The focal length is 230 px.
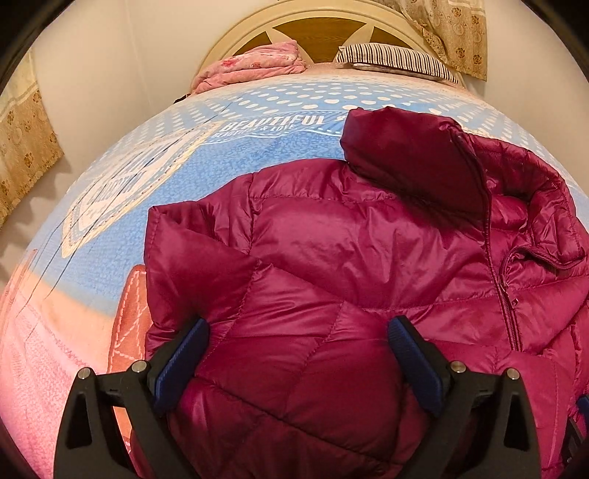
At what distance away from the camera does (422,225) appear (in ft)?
0.361

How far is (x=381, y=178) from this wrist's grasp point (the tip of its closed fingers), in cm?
9.9

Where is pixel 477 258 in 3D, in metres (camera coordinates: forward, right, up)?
(0.100, 0.103, -0.003)

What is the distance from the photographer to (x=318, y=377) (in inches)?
3.18

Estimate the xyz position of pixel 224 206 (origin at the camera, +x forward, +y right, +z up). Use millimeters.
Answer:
(135, -45, 29)

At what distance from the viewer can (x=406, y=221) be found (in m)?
0.113

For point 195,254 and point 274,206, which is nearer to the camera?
point 195,254

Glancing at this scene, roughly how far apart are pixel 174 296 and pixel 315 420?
79 mm

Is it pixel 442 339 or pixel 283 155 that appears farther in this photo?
pixel 283 155

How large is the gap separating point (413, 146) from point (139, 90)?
2.108 m

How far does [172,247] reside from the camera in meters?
0.092

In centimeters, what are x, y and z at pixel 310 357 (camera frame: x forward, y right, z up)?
(8.9, 0.6, -4.3)

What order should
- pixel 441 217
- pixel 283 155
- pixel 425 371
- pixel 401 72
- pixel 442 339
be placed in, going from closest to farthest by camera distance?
pixel 425 371, pixel 442 339, pixel 441 217, pixel 283 155, pixel 401 72

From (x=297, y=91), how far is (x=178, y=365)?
59.7 centimetres

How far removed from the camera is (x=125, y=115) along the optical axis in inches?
43.07

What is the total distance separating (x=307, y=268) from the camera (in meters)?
0.109

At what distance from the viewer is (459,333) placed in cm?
8.6

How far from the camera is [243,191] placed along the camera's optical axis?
0.138 meters

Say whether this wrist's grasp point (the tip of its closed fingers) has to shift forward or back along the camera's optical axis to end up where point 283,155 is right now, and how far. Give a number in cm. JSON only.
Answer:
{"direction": "forward", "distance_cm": 8.9}

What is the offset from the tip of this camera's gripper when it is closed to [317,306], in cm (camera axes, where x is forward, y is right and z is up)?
(-2.9, 1.0, 1.1)

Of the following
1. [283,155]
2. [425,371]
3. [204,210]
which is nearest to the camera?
[425,371]

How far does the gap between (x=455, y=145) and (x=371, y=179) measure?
0.068m

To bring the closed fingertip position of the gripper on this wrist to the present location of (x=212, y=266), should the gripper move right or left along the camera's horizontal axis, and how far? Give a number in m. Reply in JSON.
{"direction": "left", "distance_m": 0.038}

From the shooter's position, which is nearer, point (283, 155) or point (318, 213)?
point (318, 213)

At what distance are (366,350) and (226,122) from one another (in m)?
0.404

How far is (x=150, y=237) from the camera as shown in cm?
9.4

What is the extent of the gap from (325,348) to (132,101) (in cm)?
204.9
